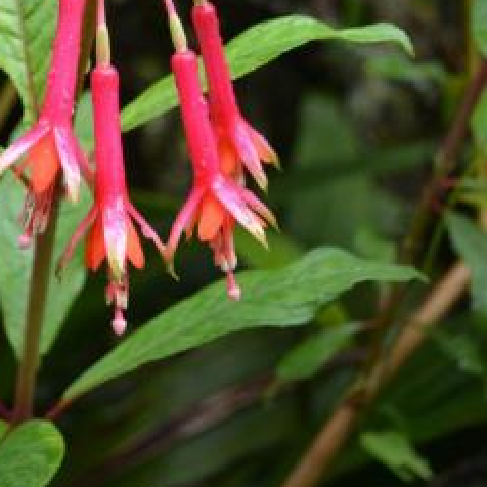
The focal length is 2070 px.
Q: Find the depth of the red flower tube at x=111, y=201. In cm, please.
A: 39.2 centimetres.
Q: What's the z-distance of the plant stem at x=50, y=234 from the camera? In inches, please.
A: 16.9 inches.
